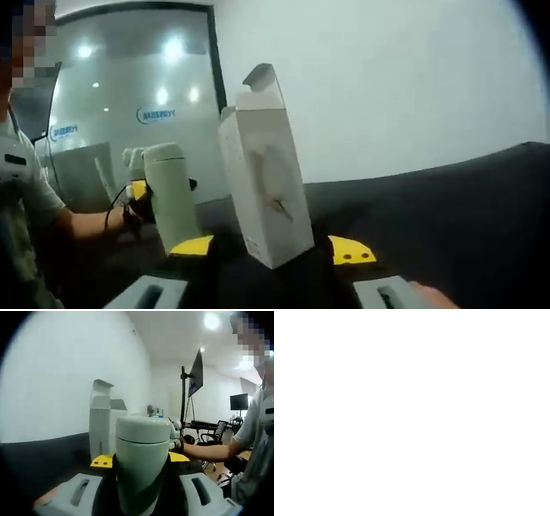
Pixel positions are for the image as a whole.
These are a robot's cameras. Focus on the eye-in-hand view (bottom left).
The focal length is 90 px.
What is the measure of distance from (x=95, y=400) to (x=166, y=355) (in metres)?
2.54

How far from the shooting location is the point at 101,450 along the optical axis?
0.18 meters

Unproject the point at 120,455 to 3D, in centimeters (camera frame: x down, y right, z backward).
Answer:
(4.3, -1.7, -8.5)

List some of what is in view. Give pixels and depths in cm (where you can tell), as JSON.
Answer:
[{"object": "plain white wall", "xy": [63, 374]}, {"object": "pole", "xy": [183, 395], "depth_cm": 85.3}, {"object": "pale green cup", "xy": [143, 447], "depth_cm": 7.6}, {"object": "person", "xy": [258, 434]}, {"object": "tall white box", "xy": [101, 424], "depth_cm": 17.5}]

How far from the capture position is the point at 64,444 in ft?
1.02

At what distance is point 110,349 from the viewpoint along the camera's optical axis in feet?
2.40

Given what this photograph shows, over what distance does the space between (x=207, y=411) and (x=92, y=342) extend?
2.76 meters

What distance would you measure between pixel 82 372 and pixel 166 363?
2.48 metres

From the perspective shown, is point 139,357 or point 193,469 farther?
point 139,357

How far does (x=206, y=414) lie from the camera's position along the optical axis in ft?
6.46

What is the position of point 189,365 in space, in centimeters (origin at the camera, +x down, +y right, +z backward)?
(-141.2, 153.3, -206.2)

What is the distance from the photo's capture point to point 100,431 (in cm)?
17.7

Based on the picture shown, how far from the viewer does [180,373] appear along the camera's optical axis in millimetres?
2205

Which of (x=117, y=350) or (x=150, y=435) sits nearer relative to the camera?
(x=150, y=435)

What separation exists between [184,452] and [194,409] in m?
2.22

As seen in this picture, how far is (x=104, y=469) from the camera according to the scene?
68mm

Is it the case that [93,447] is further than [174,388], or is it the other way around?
[174,388]

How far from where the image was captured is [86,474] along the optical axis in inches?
2.23
